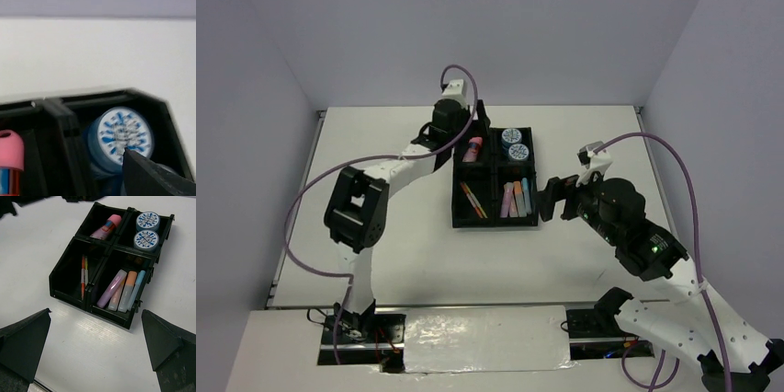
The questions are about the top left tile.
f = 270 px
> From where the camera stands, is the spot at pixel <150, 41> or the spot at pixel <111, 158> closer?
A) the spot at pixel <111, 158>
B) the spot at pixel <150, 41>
A
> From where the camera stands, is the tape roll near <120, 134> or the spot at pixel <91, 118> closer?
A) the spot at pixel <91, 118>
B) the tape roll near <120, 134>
B
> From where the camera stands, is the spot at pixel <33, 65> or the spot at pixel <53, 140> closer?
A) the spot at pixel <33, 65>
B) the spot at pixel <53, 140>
B
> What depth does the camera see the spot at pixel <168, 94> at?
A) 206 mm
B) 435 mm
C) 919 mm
B
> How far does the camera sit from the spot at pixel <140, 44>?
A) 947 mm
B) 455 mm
B
